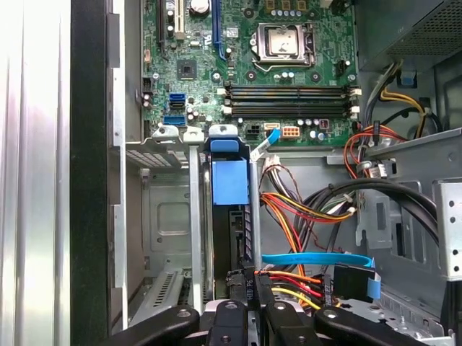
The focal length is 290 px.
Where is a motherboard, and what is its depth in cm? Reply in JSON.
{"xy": [260, 66], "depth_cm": 32.9}
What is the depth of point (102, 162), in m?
0.151
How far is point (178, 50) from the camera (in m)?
0.321
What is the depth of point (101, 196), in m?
0.150
